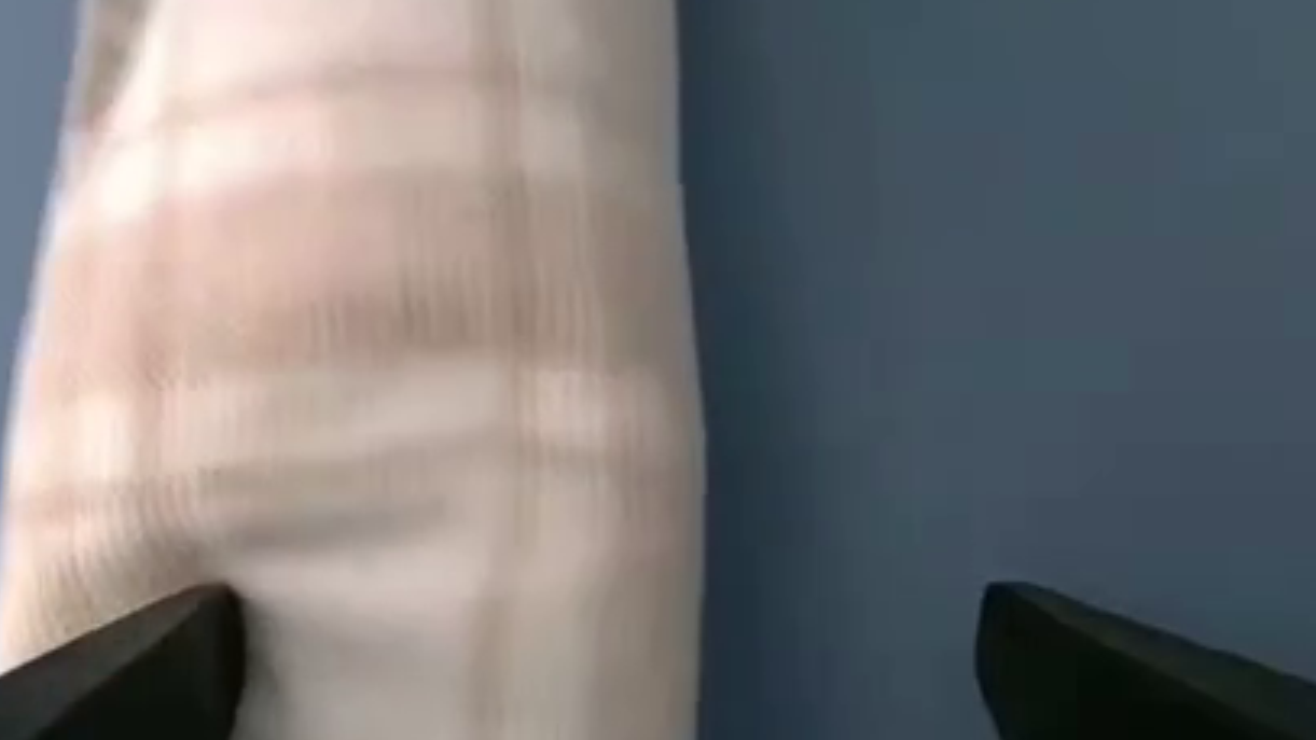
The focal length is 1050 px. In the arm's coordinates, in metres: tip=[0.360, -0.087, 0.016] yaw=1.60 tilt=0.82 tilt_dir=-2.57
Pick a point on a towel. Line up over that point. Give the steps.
Towel: pixel (363, 489)
Going straight down, the gripper lands at: (613, 650)
Offset right in the picture ≈ -0.019 m
Offset up in the picture ≈ 0.016 m
Picture right, in the arm's axes = (cos(yaw), sin(yaw)) = (cos(1.60), sin(1.60)) = (-0.029, 1.000)
Picture up, in the arm's axes = (-sin(yaw), cos(yaw)) = (-1.000, -0.029)
Move = offset right × picture right + offset up × picture up = -0.019 × (-0.029, 1.000) + 0.016 × (-1.000, -0.029) = (-0.015, -0.019) m
New position = tip + move = (0.360, -0.087) + (-0.015, -0.019) = (0.345, -0.106) m
Distance to move = √((-0.015)² + (-0.019)²) = 0.024 m
Lined up before moving (within 0.02 m)? 0.024 ≥ 0.02, so no
